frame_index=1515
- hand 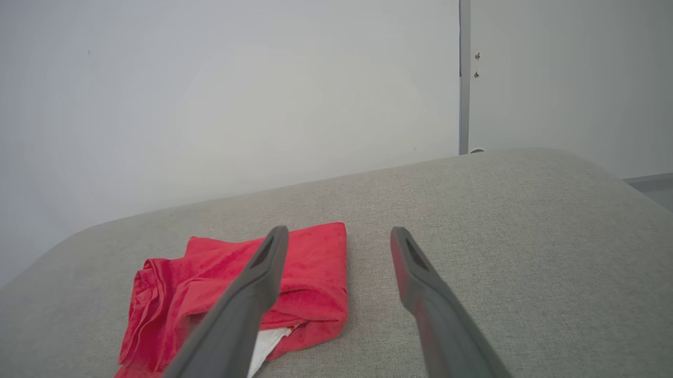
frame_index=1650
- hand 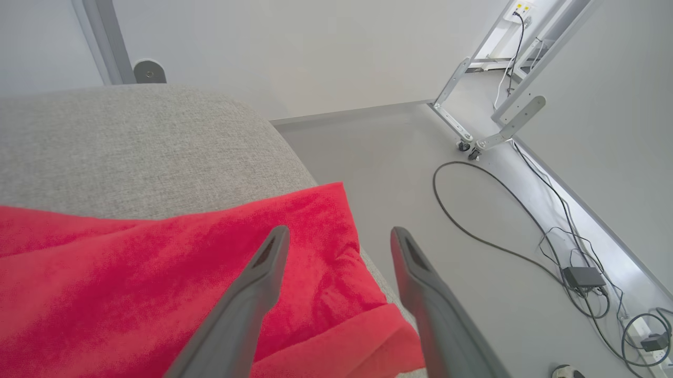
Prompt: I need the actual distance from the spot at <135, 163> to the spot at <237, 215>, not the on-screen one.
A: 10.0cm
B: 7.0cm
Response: A

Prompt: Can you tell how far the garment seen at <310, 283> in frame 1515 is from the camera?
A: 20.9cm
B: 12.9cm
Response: A

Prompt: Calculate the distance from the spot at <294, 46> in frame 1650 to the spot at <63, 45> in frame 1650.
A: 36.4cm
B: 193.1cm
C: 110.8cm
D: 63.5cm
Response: A

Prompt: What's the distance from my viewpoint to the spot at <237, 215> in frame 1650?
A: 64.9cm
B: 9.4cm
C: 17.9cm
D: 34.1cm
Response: C

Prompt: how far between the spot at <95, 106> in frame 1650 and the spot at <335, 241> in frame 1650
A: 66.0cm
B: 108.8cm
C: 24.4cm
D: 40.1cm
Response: C

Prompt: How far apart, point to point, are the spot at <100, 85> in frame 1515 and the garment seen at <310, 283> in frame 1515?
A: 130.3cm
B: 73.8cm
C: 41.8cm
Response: B

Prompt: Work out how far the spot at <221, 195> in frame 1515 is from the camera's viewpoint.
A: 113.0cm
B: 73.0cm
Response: B

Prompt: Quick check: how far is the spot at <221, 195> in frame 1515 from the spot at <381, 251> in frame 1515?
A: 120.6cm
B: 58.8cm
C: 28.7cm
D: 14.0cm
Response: B

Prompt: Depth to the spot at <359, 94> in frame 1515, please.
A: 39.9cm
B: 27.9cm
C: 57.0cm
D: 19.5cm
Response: C

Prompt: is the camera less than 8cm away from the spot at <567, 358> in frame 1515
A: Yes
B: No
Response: B

